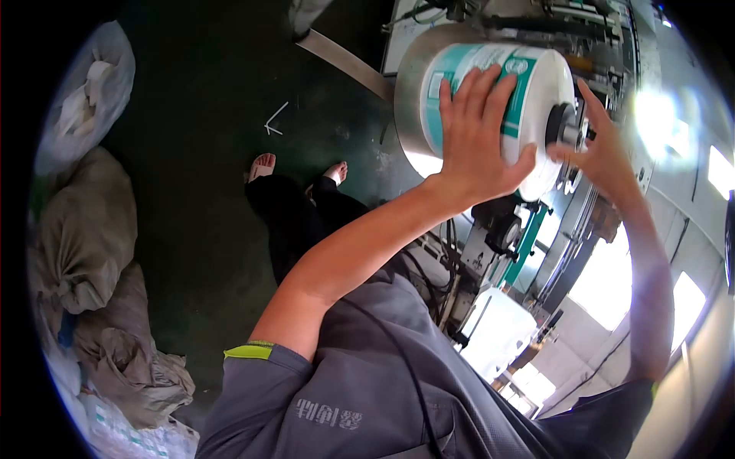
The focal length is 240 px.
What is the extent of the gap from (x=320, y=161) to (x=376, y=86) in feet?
3.217

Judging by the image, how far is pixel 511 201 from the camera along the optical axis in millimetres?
843

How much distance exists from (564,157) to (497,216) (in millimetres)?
624

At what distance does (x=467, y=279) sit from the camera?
44.25 inches

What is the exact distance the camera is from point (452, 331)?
1207 millimetres

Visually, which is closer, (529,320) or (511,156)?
(511,156)

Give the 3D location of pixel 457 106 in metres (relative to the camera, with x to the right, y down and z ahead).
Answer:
(0.085, -0.161, 0.237)

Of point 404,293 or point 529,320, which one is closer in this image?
point 404,293

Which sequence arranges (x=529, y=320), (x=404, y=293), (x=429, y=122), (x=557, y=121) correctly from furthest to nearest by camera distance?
(x=529, y=320) > (x=404, y=293) > (x=429, y=122) > (x=557, y=121)

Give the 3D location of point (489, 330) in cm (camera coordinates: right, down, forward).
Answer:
(53.8, 46.3, 107.6)

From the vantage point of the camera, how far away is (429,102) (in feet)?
0.996

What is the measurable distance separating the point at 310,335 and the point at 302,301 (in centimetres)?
4.2

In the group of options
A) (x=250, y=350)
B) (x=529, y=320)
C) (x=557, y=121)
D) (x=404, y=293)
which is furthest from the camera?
(x=529, y=320)

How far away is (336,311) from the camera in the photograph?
35.0cm

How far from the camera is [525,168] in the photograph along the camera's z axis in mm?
222

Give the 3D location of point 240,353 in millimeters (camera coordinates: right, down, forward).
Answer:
(-152, 117, 191)

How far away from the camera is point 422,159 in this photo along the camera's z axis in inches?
14.96

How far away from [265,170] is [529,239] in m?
1.303

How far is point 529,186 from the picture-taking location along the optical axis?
0.286 m

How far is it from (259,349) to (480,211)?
0.875m

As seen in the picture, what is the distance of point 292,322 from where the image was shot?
23.9 centimetres

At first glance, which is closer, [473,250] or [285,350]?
[285,350]

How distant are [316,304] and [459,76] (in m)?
0.353
